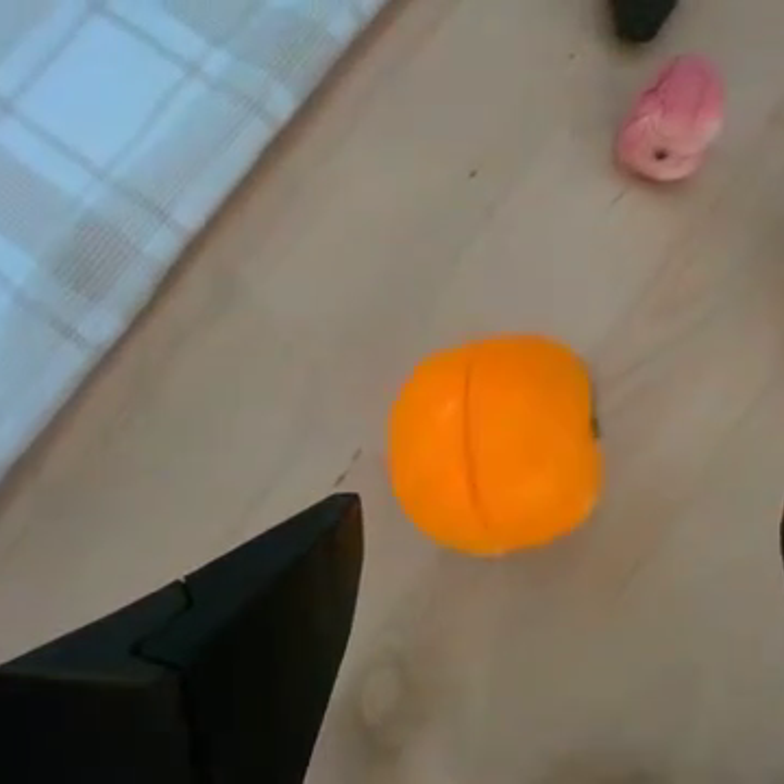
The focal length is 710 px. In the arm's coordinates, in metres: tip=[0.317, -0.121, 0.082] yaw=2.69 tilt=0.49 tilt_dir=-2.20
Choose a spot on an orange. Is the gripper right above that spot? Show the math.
Orange: at (495, 464)
Going straight down, the gripper lands at: (521, 515)
Gap right in the picture ≈ -0.006 m
Gap up in the picture ≈ 0.010 m
Picture right, in the arm's axes = (cos(yaw), sin(yaw)) = (cos(2.69), sin(2.69)) = (-0.900, 0.436)
Picture up, in the arm's axes = (-sin(yaw), cos(yaw)) = (-0.436, -0.900)
Move = gap right * picture right + gap up * picture up = -0.006 * (-0.900, 0.436) + 0.010 * (-0.436, -0.900) = (0.001, -0.012) m
New position = tip + move = (0.317, -0.121) + (0.001, -0.012) = (0.318, -0.133) m
Length of the move = sqrt(0.001^2 + (-0.012)^2) = 0.012 m
Lined up (within 0.02 m)? 0.012 < 0.02, so yes
